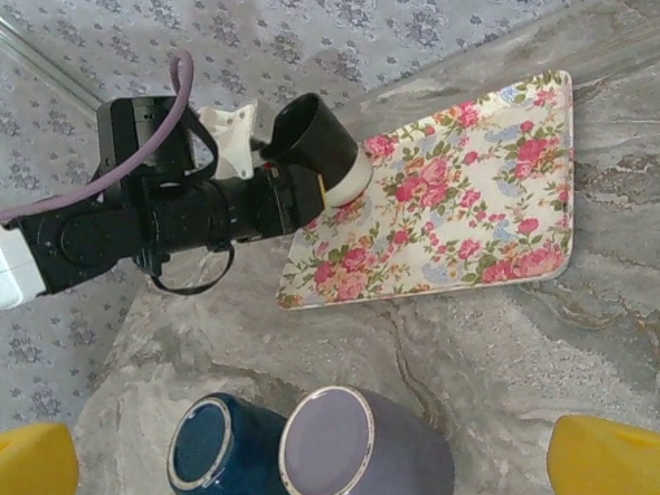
the dark blue mug at pixel (222, 460) from gripper fingertips ... 11.7 inches
